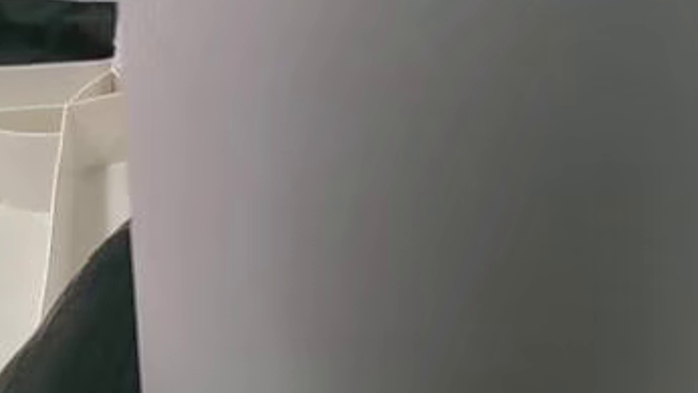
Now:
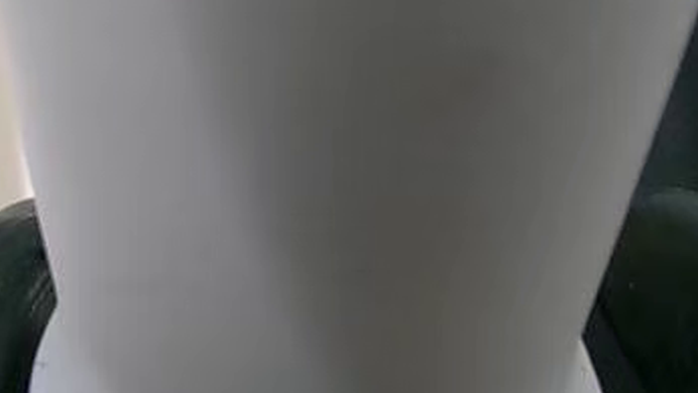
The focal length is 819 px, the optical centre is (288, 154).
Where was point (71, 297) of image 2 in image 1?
out of view
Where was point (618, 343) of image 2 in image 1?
out of view
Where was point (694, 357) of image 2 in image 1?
out of view
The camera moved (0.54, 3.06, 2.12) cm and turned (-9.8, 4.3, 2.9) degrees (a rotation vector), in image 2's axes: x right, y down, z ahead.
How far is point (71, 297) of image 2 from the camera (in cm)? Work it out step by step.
Match in image 1: out of view, so can't triangulate
Depth by eye ≈ 6.5 cm
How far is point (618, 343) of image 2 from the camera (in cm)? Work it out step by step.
Match in image 1: out of view, so can't triangulate
Depth by eye ≈ 8.5 cm
